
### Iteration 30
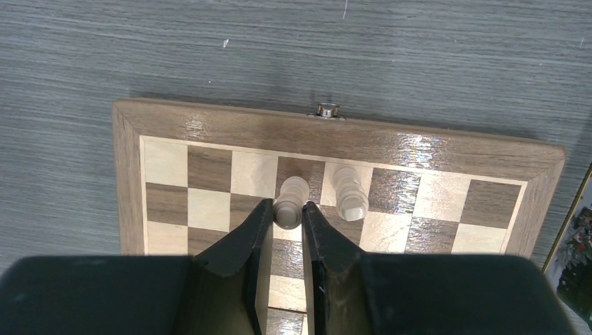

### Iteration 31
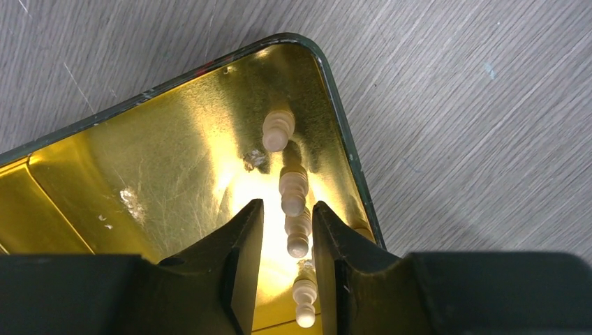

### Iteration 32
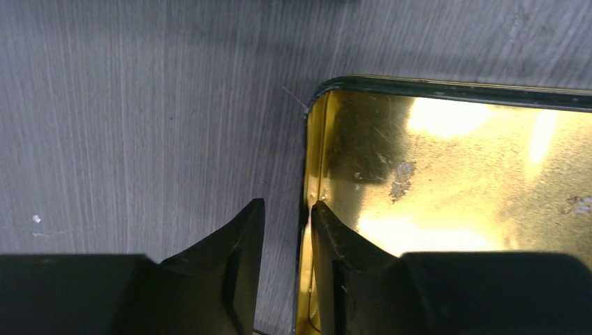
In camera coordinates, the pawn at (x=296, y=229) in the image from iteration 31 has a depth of one hundred fifty-nine millimetres.
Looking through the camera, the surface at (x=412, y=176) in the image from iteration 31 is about one hundred sixty-nine millimetres away.
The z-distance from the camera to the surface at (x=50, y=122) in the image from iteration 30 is two hundred thirty-three millimetres.
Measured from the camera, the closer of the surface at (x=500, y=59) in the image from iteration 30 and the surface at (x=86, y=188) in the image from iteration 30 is the surface at (x=500, y=59) in the image from iteration 30.
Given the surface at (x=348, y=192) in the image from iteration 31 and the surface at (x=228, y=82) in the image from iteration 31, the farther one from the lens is the surface at (x=348, y=192) in the image from iteration 31.
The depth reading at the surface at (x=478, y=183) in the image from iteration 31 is one hundred sixty-nine millimetres.
